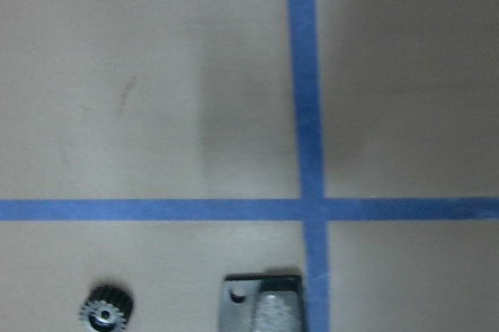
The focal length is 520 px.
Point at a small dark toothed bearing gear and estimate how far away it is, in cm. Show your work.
Pixel: (105, 312)
Edge pixels: (85, 300), (128, 321)
Span in the image = √((128 − 85)² + (321 − 300)²) = 48 px
True span ≈ 2.1 cm
Depth = focal length × true span ÷ span in the image = 520 × 2.1 ÷ 48 = 22.8 cm
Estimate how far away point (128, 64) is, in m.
0.200
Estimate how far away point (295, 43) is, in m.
0.192
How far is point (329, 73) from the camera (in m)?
0.195
